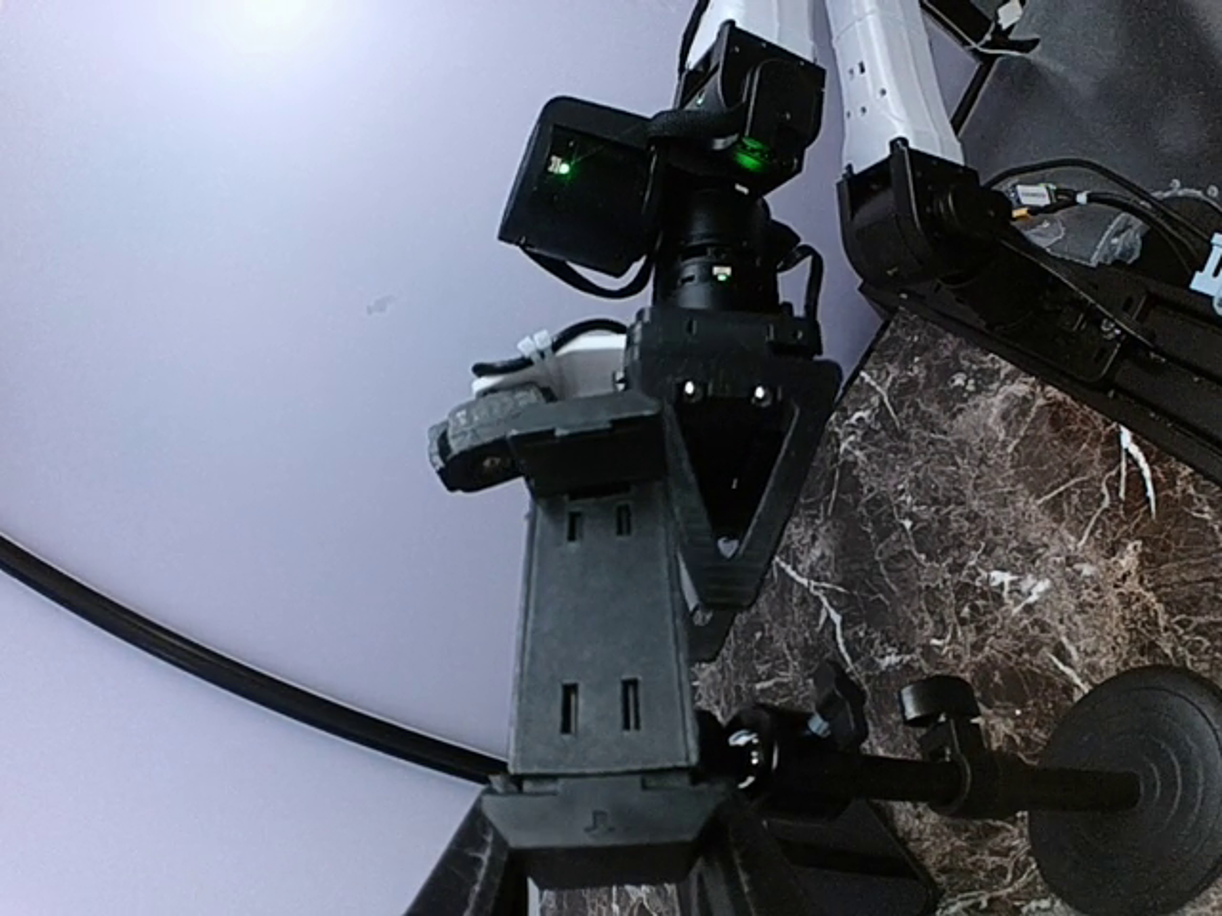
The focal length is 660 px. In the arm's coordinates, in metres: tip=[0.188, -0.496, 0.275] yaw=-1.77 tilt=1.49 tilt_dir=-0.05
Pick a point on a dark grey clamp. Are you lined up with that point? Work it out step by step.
Dark grey clamp: at (604, 628)
Going straight down, the gripper lands at: (1175, 844)
Error right in the image ~ 0.017 m (measured in the arm's xy plane; from this camera angle, the point appears left of the landing spot)
Error up in the image ~ 0.022 m
Image right, in the arm's axes = (cos(yaw), sin(yaw)) = (cos(-1.77), sin(-1.77)) = (-0.198, -0.980)
Image up, in the arm's axes = (-sin(yaw), cos(yaw)) = (0.980, -0.198)
Move = error right * image right + error up * image up = 0.017 * (-0.198, -0.980) + 0.022 * (0.980, -0.198) = (0.018, -0.021) m
Goal = tip + move = (0.188, -0.496) + (0.018, -0.021) = (0.206, -0.517) m
Length of the move = sqrt(0.018**2 + (-0.021)**2) = 0.028 m
Lined up (within 0.02 m)? 0.028 >= 0.02, so no
